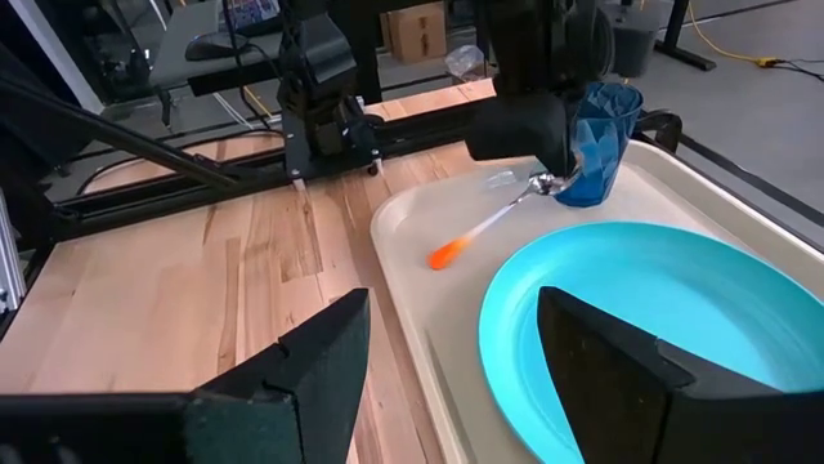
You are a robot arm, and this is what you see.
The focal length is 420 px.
Using only one horizontal arrow key, which one, left or right, walks a crosshair from the blue cup at pixel (599, 134) onto the spoon at pixel (448, 253)?
A. left
B. right

A.

If the blue cup at pixel (599, 134) and the spoon at pixel (448, 253) were accidentally swapped, on which side of the blue cup at pixel (599, 134) would the spoon at pixel (448, 253) then be, left or right?
A. left
B. right

B.

